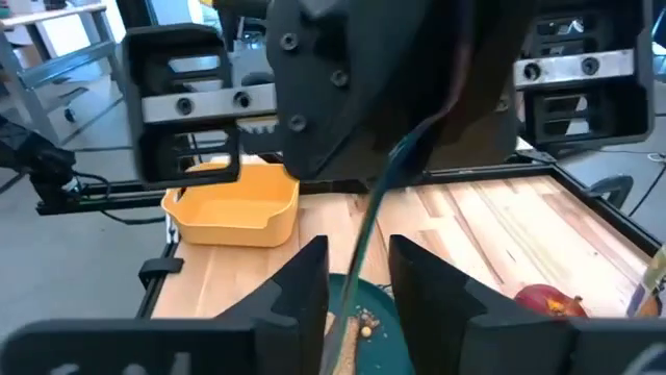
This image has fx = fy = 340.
depth reading for the point at (x=488, y=259) (millimetres): 506
the point at (x=84, y=227) depth (millimetres): 1925
depth reading for the point at (x=603, y=48) (millimetres): 129
depth reading for the point at (x=220, y=270) (millimetres): 496
depth to the point at (x=275, y=177) (millimetres): 592
camera depth of the point at (x=321, y=58) (millimetres): 102
